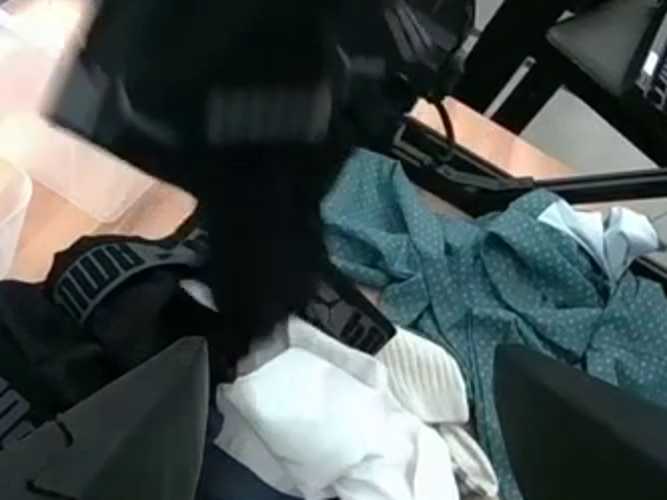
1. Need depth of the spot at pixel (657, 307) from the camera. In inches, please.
23.3 in.
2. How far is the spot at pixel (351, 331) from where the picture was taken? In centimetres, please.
45.3 cm.
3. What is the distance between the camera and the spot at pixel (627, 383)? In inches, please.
22.3 in.
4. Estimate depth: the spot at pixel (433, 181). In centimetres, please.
67.9 cm.
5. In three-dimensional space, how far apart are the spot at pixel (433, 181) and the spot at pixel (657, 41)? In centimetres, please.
51.2 cm.
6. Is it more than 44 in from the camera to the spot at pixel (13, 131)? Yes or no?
No.
